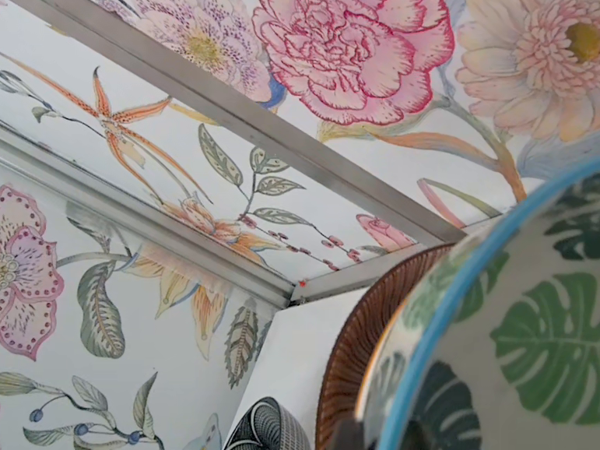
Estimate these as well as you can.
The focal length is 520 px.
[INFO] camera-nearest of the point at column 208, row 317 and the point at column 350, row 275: the point at column 350, row 275
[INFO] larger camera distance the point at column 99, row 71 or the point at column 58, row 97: the point at column 58, row 97
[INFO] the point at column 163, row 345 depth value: 70 centimetres
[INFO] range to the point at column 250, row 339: 74 centimetres
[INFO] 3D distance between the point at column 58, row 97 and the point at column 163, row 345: 31 centimetres
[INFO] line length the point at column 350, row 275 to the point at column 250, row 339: 21 centimetres
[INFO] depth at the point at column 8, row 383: 63 centimetres
